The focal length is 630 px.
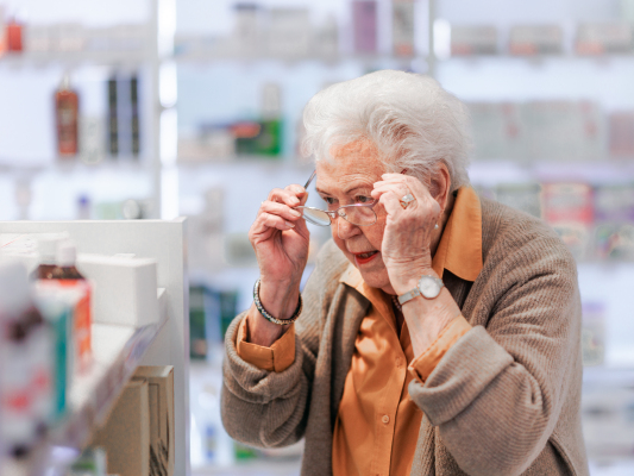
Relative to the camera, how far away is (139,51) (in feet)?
8.54

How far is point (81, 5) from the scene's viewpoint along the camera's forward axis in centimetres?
293

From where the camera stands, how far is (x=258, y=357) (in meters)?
1.30

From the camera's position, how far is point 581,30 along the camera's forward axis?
264 centimetres

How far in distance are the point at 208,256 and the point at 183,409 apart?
152cm

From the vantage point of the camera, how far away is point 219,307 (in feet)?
8.83

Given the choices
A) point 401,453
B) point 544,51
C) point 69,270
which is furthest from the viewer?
point 544,51

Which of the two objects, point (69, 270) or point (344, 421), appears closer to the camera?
point (69, 270)

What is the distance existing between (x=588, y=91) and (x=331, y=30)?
1247 mm

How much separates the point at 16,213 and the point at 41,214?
0.39 ft

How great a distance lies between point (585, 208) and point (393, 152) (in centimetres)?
179

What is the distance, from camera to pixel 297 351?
4.48 feet

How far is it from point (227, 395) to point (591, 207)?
76.7 inches

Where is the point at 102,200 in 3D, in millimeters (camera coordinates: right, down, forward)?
(-979, -171, 2878)

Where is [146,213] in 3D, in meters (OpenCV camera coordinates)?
(-0.69, -0.10, 2.57)

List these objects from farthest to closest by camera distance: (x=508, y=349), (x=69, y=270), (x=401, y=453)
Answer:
1. (x=401, y=453)
2. (x=508, y=349)
3. (x=69, y=270)

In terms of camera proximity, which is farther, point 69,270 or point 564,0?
point 564,0

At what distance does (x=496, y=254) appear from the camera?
122cm

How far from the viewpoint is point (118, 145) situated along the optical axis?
8.68 ft

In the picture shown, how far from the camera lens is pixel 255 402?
1.33 m

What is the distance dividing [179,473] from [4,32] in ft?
7.16

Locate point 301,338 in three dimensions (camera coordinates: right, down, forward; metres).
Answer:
(-0.04, 0.23, 1.46)

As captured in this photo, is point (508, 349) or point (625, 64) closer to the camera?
point (508, 349)
